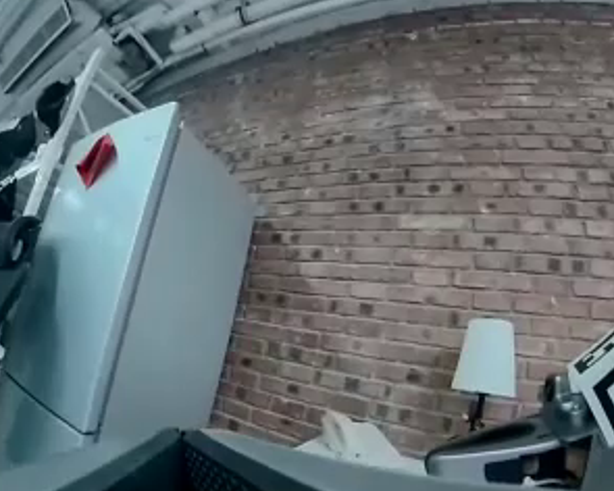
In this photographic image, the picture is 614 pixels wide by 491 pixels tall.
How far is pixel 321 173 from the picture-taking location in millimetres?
1248

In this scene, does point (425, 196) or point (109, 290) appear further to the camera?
point (425, 196)

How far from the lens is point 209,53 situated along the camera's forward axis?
5.836 ft

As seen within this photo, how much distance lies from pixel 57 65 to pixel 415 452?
9.297 ft

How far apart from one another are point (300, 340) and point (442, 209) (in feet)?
2.019

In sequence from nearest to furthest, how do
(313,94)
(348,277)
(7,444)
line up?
(7,444) < (348,277) < (313,94)

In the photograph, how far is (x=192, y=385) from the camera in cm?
81.9

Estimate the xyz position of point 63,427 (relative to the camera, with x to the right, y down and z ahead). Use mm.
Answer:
(-488, 400, 459)

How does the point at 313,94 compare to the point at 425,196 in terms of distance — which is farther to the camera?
the point at 313,94

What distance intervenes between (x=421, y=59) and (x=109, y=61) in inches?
70.41

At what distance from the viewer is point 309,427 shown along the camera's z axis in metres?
0.909

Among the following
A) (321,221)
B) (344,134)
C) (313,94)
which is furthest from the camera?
(313,94)

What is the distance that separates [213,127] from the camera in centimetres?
155.3

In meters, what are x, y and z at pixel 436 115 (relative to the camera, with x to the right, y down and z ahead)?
(0.492, -0.469, 1.196)

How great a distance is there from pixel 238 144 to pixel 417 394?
4.009 ft

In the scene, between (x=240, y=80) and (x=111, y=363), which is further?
(x=240, y=80)

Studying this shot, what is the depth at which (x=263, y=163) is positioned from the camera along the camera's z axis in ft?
4.443

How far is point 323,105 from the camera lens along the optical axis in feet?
4.511

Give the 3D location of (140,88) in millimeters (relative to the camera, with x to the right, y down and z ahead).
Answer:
(-1078, -1168, 1910)

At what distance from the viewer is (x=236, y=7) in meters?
1.442

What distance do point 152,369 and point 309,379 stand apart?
505mm

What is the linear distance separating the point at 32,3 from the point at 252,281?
2.440 m

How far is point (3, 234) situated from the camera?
0.546m
